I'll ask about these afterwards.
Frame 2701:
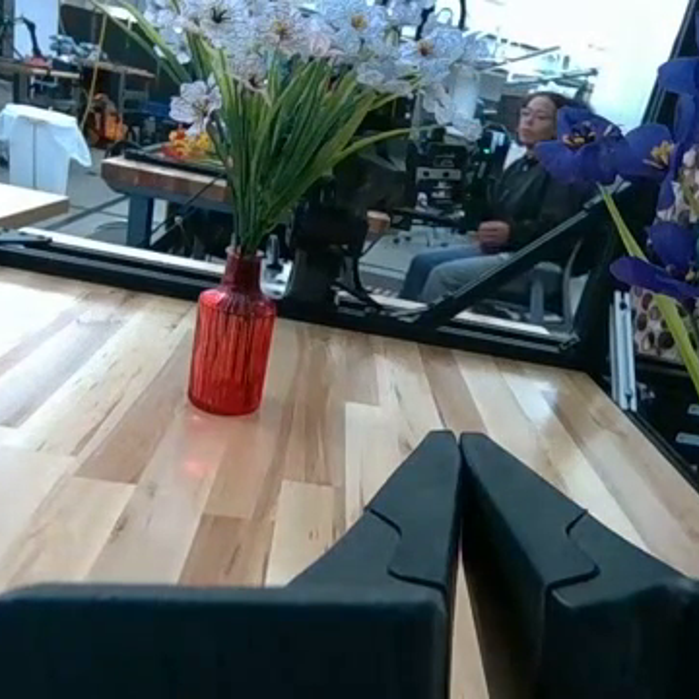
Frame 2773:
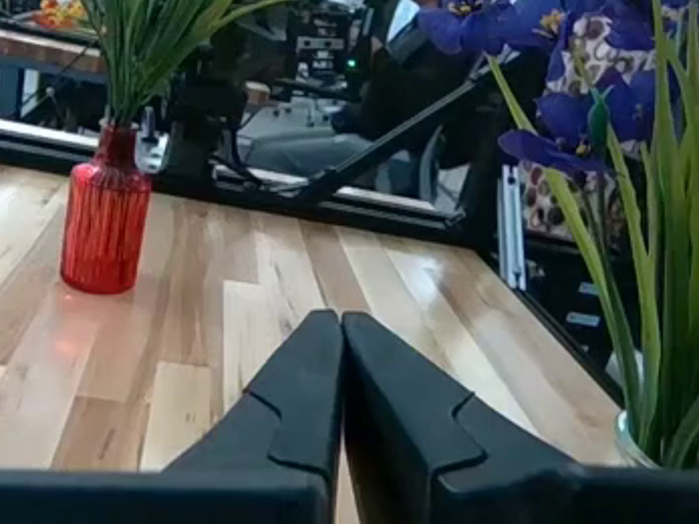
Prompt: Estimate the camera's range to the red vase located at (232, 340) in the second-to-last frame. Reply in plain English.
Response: The distance between the lens and the red vase located at (232, 340) in the second-to-last frame is 48.1 cm.

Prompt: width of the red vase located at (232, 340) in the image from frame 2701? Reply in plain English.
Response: The width across the red vase located at (232, 340) in the image from frame 2701 works out to 5.7 cm.

